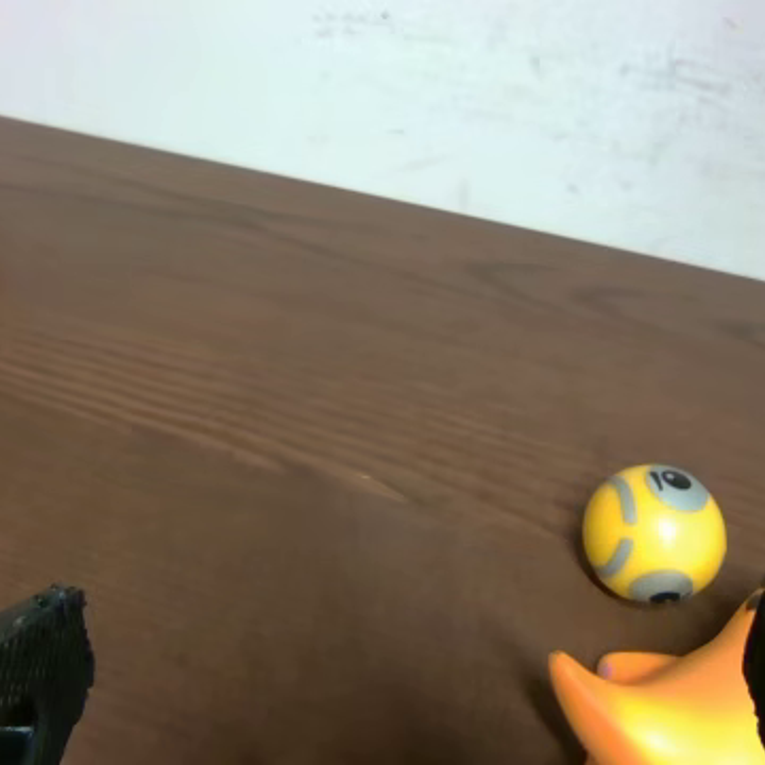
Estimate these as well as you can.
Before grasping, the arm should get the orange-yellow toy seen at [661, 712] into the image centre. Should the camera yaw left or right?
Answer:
Right.
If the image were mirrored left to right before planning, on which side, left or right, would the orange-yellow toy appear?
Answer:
Left.
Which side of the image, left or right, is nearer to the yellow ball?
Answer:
Right.
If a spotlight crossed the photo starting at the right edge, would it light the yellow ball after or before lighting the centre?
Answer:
Before.
